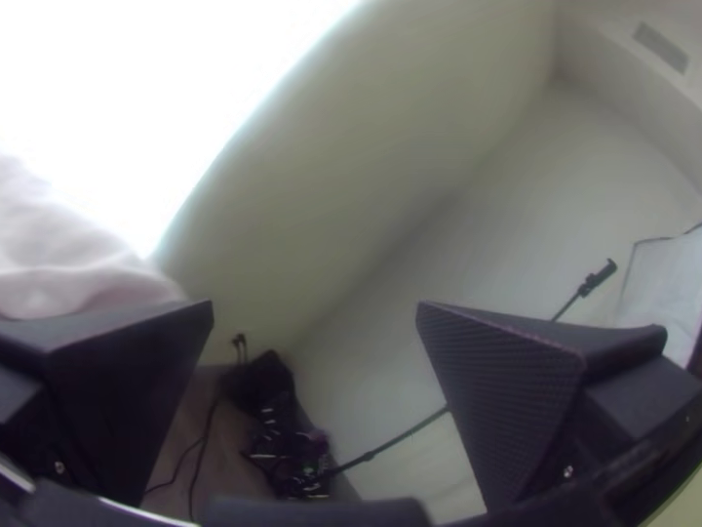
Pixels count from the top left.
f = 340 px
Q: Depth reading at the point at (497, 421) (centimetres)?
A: 7.0
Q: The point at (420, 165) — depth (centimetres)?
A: 104.0
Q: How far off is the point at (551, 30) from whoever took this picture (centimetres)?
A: 90.2
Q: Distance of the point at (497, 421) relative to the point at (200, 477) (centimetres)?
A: 144.0
